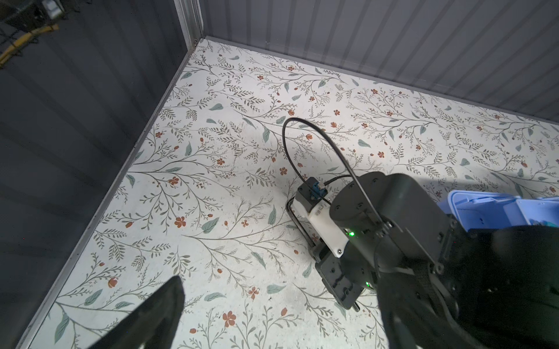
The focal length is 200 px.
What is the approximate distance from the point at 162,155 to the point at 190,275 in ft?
0.71

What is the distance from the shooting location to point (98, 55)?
0.32m

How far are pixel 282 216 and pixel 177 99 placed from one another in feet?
1.12

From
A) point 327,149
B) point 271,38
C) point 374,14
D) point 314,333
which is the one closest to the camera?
point 314,333

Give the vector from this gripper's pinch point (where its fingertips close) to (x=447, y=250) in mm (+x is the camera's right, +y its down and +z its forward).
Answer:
(121, 0, 47)

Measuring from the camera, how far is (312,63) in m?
0.56

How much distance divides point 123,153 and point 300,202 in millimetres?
383

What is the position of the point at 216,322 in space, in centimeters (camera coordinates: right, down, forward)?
(-9.3, 20.3, 28.8)

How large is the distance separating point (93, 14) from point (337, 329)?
1.920ft

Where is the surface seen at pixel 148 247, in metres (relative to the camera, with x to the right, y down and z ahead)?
(-0.212, 0.110, 0.316)

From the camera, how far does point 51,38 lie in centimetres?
25.4

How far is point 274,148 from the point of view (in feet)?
1.40

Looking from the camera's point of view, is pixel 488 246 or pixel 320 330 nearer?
pixel 488 246

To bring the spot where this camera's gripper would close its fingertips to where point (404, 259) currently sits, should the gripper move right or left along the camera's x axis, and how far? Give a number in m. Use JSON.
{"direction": "right", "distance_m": 0.100}

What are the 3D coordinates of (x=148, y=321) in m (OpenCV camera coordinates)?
(-0.047, 0.049, 0.070)

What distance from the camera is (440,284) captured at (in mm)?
140

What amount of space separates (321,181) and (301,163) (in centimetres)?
5.5

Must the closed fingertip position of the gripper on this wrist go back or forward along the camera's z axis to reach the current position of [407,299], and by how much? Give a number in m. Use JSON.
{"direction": "back", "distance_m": 0.018}

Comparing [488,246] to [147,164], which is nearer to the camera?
[488,246]

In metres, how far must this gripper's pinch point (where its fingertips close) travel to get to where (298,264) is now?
0.26

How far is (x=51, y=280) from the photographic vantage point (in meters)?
0.29

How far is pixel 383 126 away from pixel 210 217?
447 mm

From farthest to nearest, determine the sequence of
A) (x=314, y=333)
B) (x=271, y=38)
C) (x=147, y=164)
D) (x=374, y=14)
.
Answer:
(x=271, y=38)
(x=374, y=14)
(x=147, y=164)
(x=314, y=333)

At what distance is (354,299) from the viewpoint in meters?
0.25

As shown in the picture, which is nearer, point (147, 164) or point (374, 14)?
point (147, 164)

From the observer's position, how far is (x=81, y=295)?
28.1 centimetres

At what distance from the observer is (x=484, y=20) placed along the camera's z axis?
448 mm
